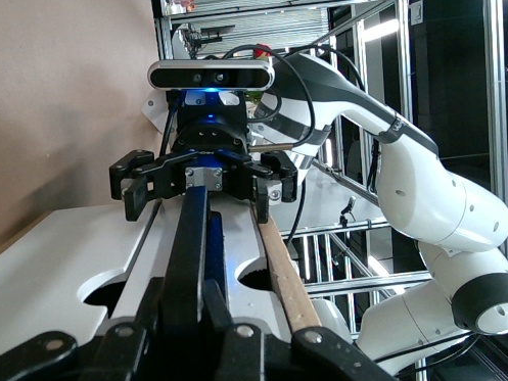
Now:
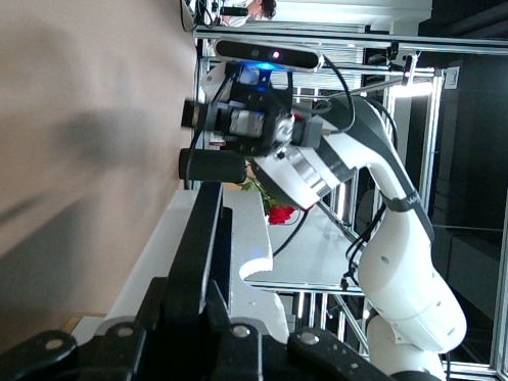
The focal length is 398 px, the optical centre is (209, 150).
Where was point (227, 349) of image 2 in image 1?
on the gripper
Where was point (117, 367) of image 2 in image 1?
on the gripper
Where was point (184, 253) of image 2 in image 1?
on the gripper
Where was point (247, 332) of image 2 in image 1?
on the gripper
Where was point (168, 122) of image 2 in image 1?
[131, 59]
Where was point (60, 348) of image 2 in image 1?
on the gripper
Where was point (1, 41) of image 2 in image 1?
out of view
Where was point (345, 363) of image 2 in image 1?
on the gripper
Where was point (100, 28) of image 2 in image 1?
out of view
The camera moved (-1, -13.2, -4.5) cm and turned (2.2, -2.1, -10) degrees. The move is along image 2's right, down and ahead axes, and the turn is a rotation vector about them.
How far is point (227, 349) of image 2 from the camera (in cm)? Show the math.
Match in image 1: it moves with the camera, so can't triangulate
Depth ~ 10.5 cm
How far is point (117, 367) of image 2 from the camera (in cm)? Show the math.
Match in image 1: it moves with the camera, so can't triangulate
Depth ~ 9.4 cm
